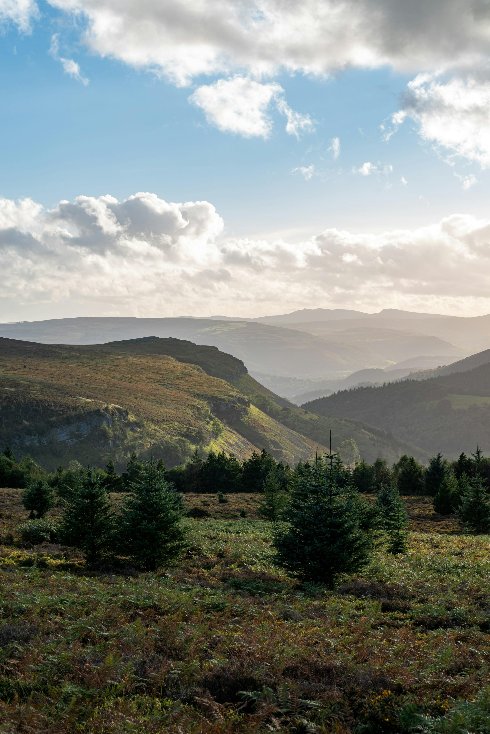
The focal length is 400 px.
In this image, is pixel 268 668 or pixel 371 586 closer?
pixel 268 668

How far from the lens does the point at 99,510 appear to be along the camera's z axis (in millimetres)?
22172

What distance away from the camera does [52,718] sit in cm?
704

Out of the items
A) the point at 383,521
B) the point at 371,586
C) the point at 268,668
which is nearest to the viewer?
the point at 268,668

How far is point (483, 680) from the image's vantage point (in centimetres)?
800

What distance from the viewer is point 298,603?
47.4 ft

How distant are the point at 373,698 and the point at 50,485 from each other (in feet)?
237

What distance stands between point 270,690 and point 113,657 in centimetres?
378

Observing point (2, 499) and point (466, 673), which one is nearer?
point (466, 673)

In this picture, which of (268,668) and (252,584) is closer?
(268,668)

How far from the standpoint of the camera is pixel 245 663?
8891 millimetres

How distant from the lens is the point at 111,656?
8656 mm

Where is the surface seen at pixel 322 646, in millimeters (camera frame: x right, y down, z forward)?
(1962, 7099, 10070)

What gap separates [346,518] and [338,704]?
10.2 m

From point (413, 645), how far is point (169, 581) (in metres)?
10.8

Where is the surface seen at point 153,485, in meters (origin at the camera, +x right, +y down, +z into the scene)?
(-4.84, 6.32, 21.06)

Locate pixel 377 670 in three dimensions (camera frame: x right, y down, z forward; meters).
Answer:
(2.85, 6.53, 8.52)

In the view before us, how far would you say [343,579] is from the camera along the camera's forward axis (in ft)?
59.3

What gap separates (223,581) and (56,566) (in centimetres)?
871

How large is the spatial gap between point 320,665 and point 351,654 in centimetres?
109

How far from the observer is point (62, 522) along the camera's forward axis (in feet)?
83.6

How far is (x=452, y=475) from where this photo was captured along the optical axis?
201 ft

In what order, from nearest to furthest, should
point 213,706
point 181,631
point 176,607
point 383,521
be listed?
1. point 213,706
2. point 181,631
3. point 176,607
4. point 383,521
